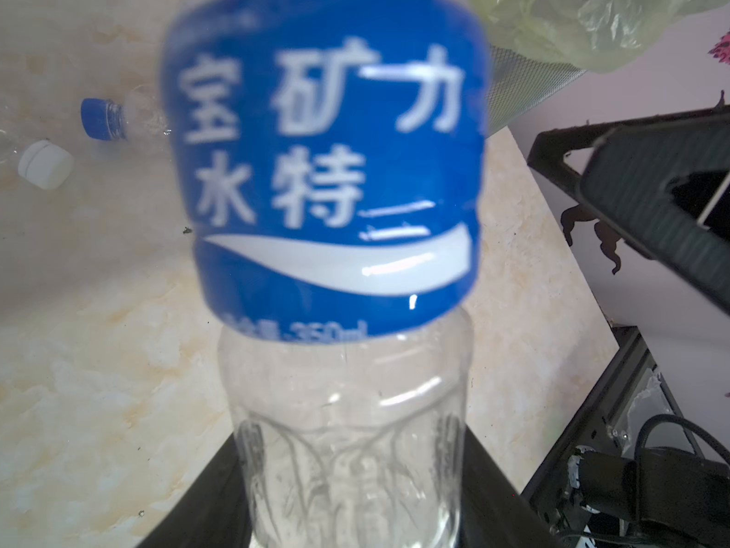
Depth reading at the point at (593,258)? I need it in inches. Roughly is fine. Say it as you would aloud.
Twenty-five inches
Depth reading at the point at (465,479)? I need it in inches. Roughly is fine. Say it as you would aloud.
Three inches
Say whether the point at (568,375) is located less than 34 inches from the camera that shot this.
Yes
Estimate the distance between the camera and the point at (48,220). I need it in inches. Roughly is fine. Say it as you would aloud.
Nine inches
How far away does the point at (53,356) sit from the point where this was shot? I need it in inches. Roughly is fine. Say it as you would aloud.
Eight inches
Which is further off, the point at (3,376) or the point at (555,439)?
The point at (555,439)
Estimate the distance that separates the point at (48,220) and the point at (53,356). I need it in inches. Roughly is fine. Say it as you would aloud.
Four inches
Distance from the point at (3,376) to the point at (593,258)? I need it in inches. Roughly is fine. Say it as you would aloud.
Thirty-two inches
